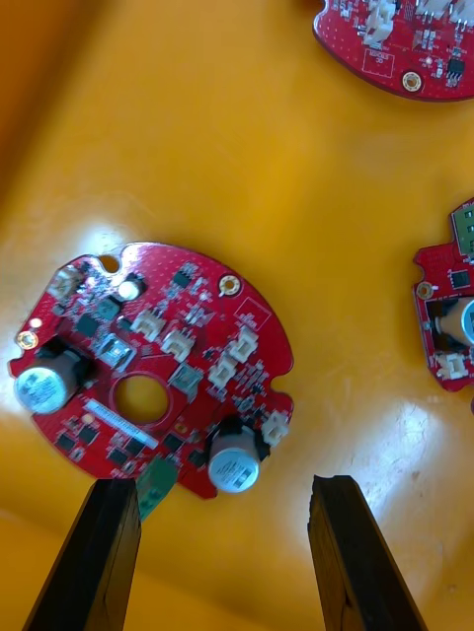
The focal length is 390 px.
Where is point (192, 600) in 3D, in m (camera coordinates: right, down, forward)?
(-0.014, 0.117, 0.152)

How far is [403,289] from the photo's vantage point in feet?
0.464

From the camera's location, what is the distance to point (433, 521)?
15.6cm

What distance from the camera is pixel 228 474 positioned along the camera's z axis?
11.9 cm

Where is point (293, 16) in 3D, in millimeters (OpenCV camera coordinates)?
(22, -96, 127)

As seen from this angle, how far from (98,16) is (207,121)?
0.047 meters

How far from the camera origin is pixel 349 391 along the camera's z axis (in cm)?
14.6

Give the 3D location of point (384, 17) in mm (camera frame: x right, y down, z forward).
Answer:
(46, -85, 112)

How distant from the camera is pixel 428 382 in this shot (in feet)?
0.483

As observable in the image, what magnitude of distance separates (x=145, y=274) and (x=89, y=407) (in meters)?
0.051

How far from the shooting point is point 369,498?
0.503 feet

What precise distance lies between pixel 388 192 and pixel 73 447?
0.144 meters

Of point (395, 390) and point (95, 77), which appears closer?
point (95, 77)

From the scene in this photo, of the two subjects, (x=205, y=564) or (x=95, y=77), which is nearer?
(x=95, y=77)

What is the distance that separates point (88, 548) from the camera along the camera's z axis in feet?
0.262

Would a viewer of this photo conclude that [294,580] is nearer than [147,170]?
No

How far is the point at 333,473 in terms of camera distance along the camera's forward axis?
0.150 meters

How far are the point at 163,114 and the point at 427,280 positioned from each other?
0.352ft

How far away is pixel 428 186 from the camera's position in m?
0.137

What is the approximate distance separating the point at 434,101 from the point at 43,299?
138 mm
